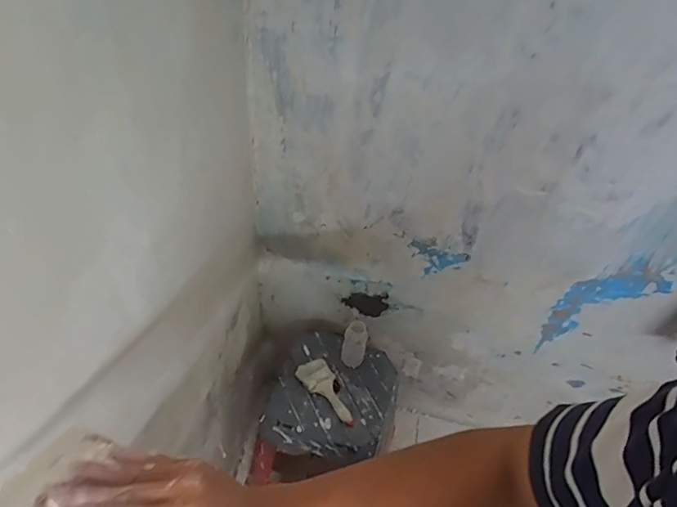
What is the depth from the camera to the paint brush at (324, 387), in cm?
115.9
